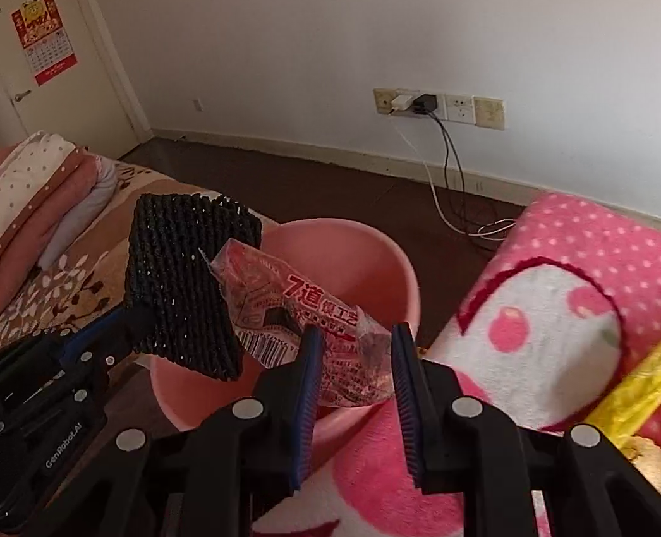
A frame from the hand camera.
| the point at 558,370 depth (from camera) | 210 mm. |
| camera range to the point at 176,344 | 200 mm. |
| yellow bag (x, y) | 646,385 |
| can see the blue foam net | No. |
